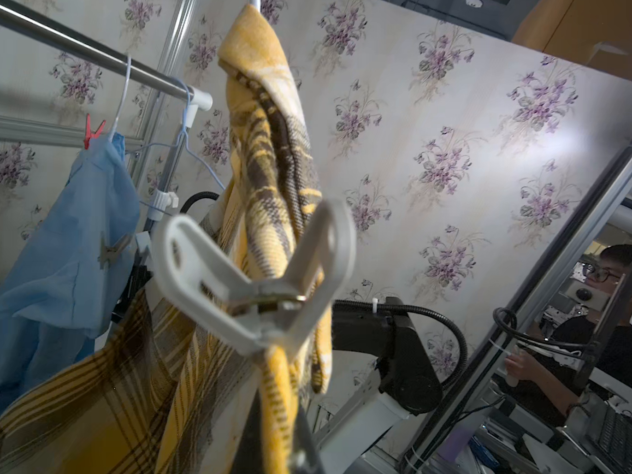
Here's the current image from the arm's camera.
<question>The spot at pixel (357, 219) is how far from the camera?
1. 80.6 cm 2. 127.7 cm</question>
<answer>1</answer>
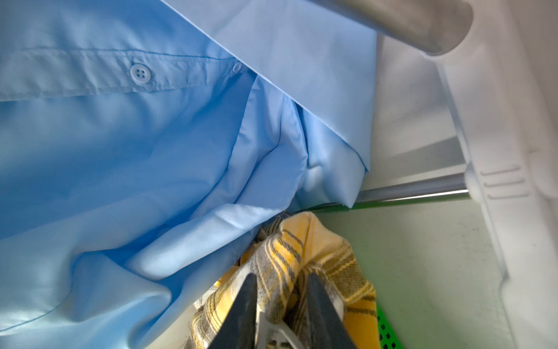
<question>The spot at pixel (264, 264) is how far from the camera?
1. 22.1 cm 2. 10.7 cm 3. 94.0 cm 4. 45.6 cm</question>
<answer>2</answer>
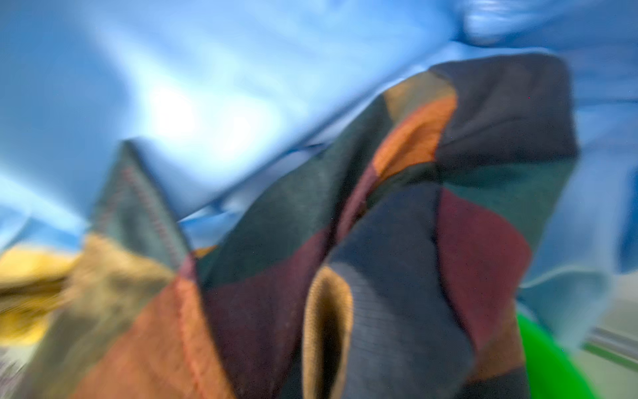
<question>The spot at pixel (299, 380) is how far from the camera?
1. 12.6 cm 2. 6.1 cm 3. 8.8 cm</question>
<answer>2</answer>
